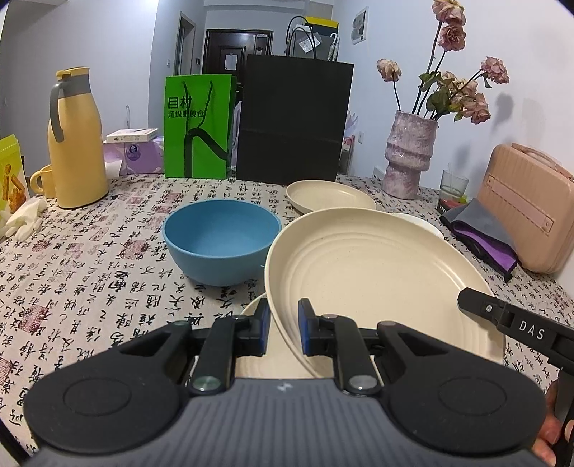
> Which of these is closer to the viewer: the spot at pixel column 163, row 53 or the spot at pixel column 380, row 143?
The spot at pixel column 380, row 143.
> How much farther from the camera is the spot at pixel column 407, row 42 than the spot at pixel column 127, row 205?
Around 67.0 cm.
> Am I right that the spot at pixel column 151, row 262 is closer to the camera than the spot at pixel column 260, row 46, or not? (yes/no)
Yes.
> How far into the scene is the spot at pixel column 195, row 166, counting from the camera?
Around 68.0 cm.
